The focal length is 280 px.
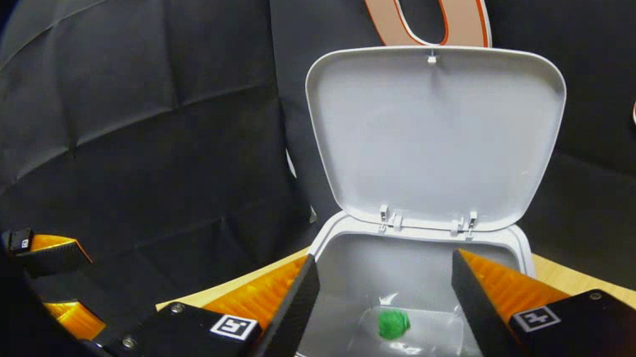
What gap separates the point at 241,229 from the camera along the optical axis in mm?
795

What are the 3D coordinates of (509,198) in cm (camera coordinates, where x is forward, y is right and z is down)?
(19.8, 17.0, 2.7)

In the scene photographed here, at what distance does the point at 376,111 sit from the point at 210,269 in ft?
2.647

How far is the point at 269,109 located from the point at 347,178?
53.8cm

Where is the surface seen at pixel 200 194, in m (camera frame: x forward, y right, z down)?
(0.694, -0.326, 0.060)

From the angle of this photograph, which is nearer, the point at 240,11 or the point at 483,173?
the point at 483,173

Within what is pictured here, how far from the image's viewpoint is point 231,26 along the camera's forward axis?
567mm

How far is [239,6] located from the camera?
0.542 metres

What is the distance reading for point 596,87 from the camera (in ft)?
0.528

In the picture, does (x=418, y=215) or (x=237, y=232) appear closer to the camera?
(x=418, y=215)

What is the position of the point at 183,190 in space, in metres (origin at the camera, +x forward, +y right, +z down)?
(0.662, -0.367, 0.048)

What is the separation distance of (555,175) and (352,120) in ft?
1.068

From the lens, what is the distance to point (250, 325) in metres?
0.083

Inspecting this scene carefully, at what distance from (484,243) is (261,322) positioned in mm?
215

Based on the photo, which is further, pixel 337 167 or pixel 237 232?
pixel 237 232

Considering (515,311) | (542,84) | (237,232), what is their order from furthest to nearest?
(237,232) → (542,84) → (515,311)

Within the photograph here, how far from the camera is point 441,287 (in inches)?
12.23

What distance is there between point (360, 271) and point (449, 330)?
0.200m

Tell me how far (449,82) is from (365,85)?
0.062m

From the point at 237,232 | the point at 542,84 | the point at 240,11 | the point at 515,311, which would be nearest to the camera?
the point at 515,311

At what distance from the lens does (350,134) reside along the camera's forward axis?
221 millimetres

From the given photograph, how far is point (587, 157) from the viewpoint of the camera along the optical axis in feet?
0.711

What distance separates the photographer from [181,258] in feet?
2.337
